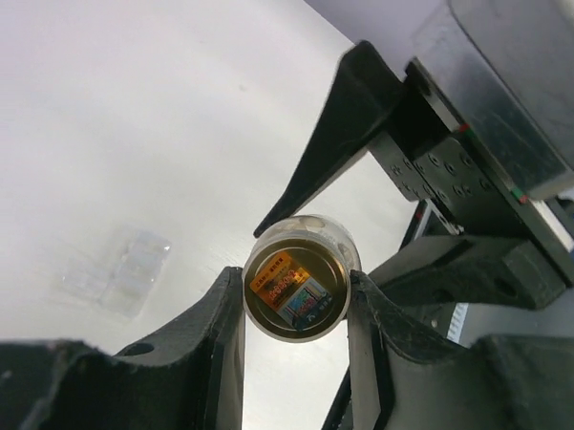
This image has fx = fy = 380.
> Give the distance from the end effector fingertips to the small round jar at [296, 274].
around 17 mm
